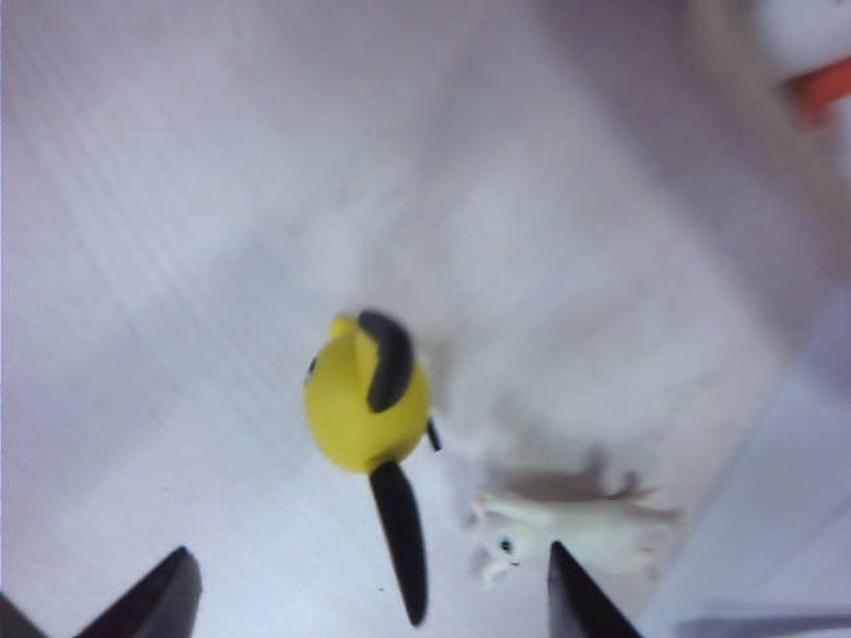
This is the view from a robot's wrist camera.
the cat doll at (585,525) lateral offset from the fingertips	5 cm to the right
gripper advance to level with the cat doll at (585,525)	6 cm
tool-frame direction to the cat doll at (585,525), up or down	down
